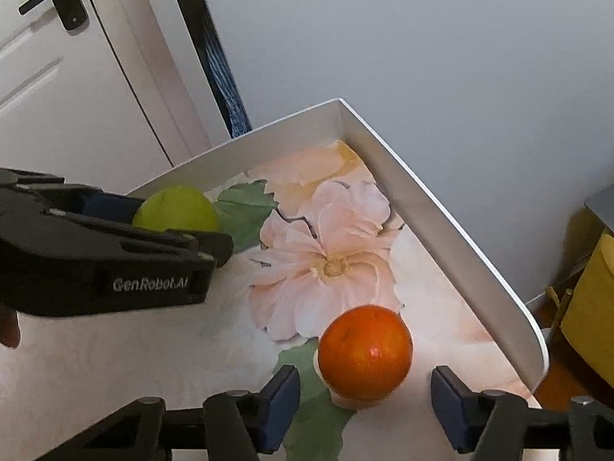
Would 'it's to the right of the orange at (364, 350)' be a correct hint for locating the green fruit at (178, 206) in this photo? no
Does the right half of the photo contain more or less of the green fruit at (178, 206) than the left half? less
